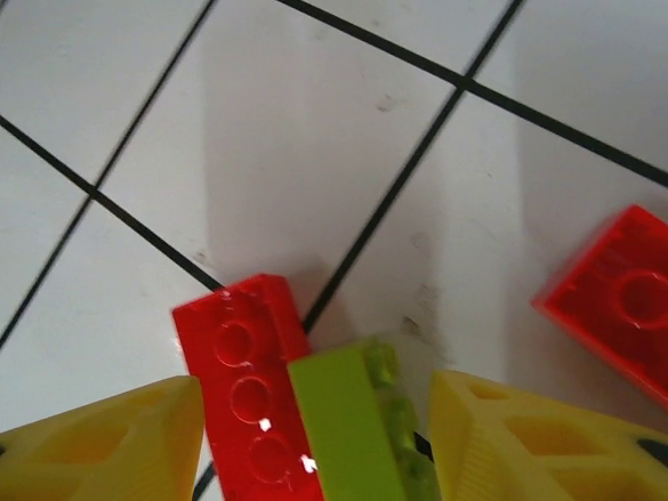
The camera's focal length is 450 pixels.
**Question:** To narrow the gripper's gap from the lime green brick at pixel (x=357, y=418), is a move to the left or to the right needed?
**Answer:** right

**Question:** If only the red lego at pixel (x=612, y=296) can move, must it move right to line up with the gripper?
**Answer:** no

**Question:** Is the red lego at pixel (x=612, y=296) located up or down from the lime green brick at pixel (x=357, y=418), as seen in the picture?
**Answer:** up

